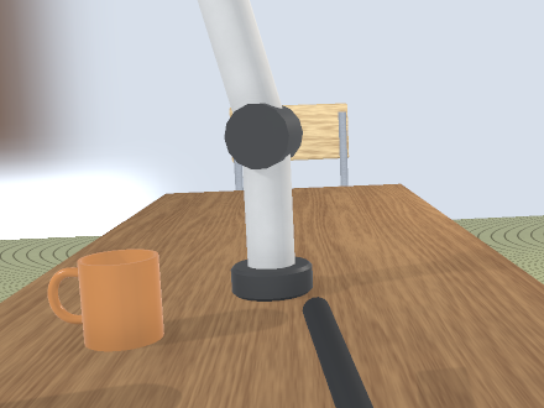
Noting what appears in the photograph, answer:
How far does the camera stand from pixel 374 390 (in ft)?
1.79

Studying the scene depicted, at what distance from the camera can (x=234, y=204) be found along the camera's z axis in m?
1.69

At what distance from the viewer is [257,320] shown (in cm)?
74.9

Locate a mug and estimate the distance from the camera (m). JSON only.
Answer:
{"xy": [115, 299], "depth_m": 0.675}

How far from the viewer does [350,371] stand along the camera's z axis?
44.5 centimetres
